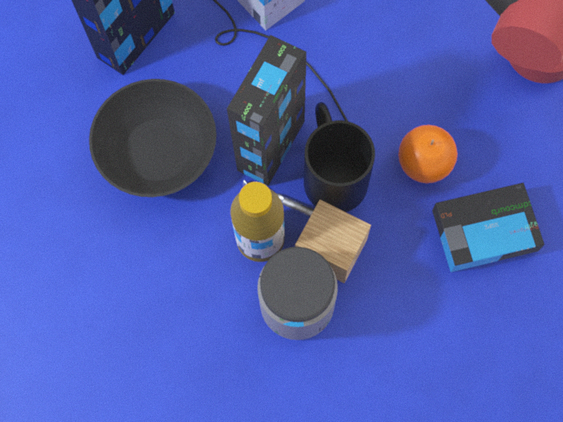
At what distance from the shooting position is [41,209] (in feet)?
3.25

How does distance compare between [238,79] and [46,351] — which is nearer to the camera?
[46,351]

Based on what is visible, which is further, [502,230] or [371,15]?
[371,15]

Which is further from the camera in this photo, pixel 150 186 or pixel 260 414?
pixel 150 186

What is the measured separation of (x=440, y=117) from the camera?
1016mm

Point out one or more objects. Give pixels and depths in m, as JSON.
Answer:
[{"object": "jar", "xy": [297, 292], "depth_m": 0.858}]

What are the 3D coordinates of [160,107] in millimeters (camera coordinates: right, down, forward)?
(-131, -112, 1009)

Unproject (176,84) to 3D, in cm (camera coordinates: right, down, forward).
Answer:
(-11.1, -13.4, 98.5)

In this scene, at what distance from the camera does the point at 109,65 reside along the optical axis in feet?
3.39

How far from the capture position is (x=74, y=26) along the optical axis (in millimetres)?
1055

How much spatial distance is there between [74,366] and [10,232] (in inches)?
6.38

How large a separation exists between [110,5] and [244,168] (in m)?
0.21

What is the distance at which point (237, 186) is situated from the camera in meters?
0.99

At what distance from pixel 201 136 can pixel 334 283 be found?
240mm

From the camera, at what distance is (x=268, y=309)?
2.857ft

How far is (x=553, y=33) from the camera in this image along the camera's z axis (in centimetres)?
73.9

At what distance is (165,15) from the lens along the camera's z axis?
103.9cm

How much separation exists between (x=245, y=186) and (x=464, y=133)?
0.950 feet
